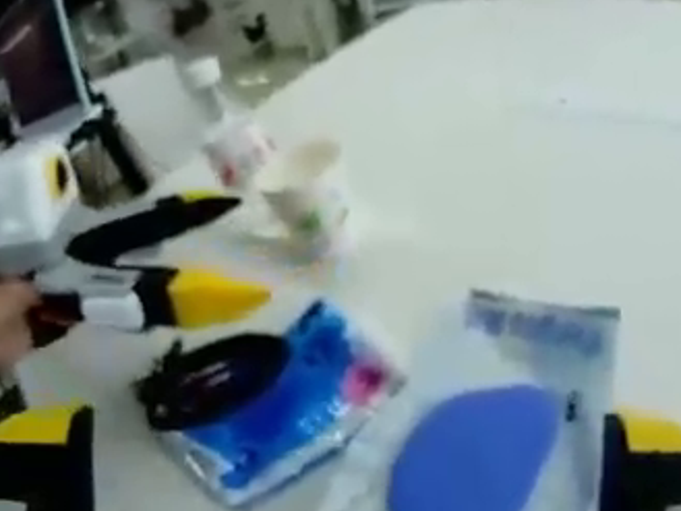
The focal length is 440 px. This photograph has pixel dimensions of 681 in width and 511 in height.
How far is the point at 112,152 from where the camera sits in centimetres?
73.3

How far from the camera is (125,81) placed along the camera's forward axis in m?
1.754

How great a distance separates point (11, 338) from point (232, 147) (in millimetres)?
236

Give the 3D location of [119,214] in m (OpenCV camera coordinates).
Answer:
(-0.156, -0.027, 0.280)

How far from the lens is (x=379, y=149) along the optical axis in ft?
1.593

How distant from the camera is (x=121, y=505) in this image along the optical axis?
0.244 m

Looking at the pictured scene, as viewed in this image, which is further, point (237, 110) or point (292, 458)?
point (237, 110)

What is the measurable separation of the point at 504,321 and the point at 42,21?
2.343 ft

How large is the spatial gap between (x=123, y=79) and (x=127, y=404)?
1.908m

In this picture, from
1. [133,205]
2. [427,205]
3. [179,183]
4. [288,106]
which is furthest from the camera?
[288,106]

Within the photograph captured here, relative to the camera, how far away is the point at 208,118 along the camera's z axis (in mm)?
351

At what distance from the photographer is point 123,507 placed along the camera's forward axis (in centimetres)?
24.2

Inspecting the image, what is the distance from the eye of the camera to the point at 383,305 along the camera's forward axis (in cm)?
31.6

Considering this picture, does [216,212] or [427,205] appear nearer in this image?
[216,212]

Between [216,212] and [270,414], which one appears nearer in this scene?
[270,414]

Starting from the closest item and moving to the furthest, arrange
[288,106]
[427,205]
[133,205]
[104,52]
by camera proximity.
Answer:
[133,205]
[427,205]
[288,106]
[104,52]

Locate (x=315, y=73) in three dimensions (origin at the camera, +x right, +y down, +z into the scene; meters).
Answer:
(-0.048, -0.347, 0.785)

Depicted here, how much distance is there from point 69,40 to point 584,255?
66.4cm

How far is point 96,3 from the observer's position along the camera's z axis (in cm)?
403.1

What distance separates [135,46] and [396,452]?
5523 millimetres

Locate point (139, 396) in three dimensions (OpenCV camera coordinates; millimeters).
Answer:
(-140, 101, 274)

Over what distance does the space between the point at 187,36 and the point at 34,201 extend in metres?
5.219

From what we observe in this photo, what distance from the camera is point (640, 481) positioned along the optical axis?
6.6 cm
